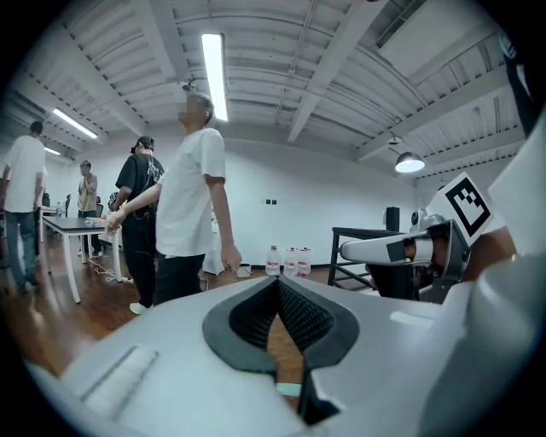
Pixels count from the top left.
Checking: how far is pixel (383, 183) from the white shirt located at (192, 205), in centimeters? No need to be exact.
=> 369 centimeters
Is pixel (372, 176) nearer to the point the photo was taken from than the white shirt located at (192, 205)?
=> No
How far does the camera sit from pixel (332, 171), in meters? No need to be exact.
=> 2.32 meters
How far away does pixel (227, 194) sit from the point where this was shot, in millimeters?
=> 2060 millimeters
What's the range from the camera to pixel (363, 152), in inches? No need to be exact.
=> 88 inches
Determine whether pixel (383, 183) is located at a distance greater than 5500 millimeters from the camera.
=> No
